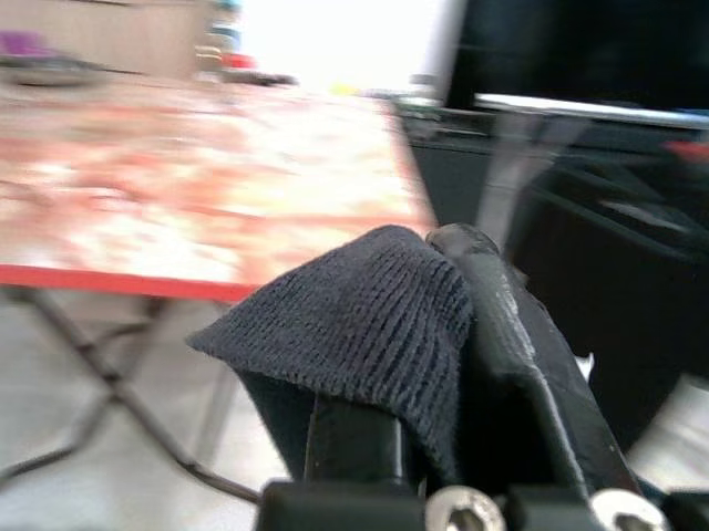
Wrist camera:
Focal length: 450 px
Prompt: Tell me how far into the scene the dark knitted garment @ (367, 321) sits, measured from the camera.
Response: approx. 6.0 cm

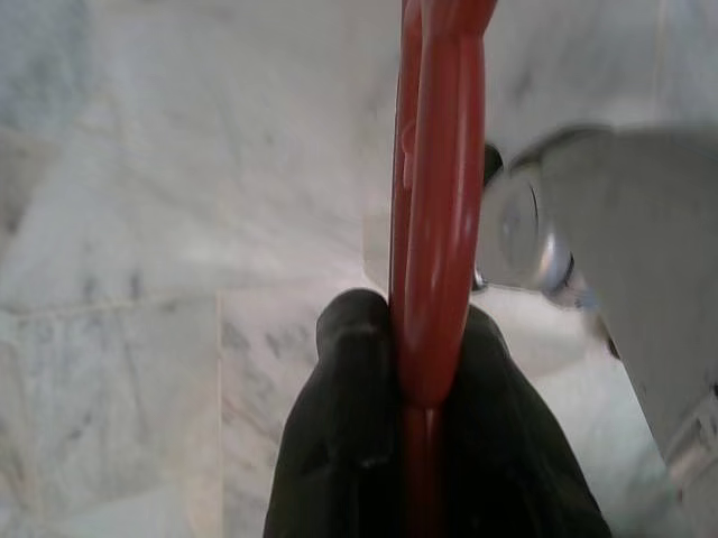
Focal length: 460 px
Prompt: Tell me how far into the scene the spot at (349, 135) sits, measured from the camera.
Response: approx. 57.7 cm

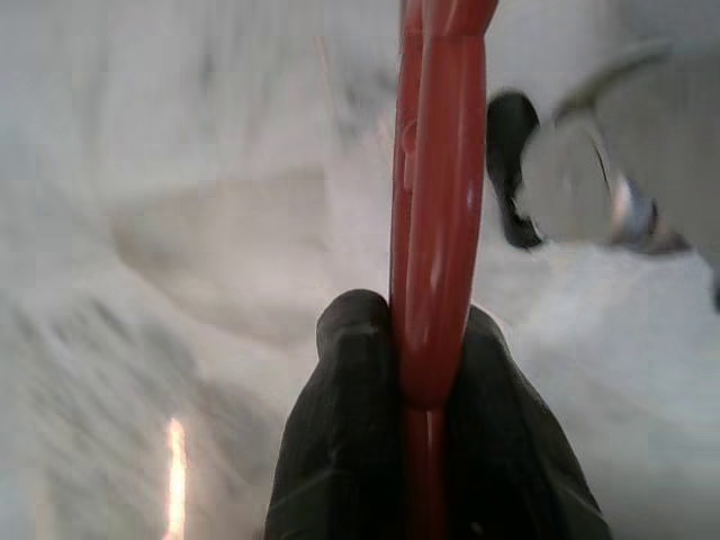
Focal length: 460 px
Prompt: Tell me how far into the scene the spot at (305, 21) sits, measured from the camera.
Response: approx. 55.8 cm

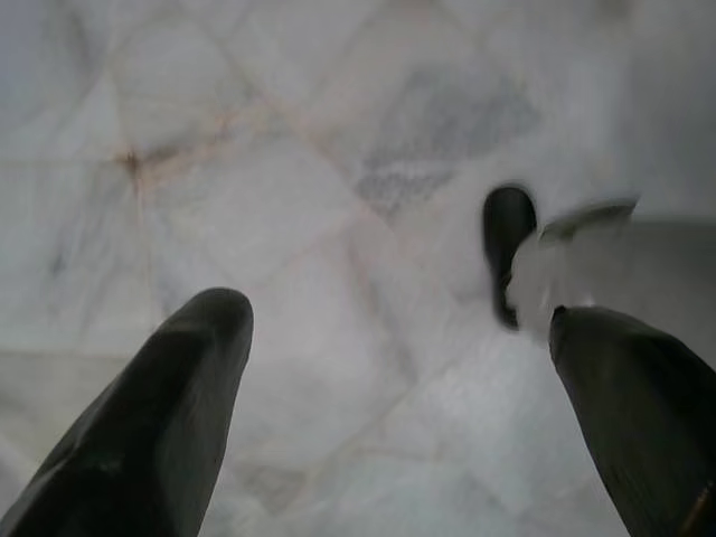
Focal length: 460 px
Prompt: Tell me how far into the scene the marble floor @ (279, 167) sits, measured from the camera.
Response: approx. 64.6 cm

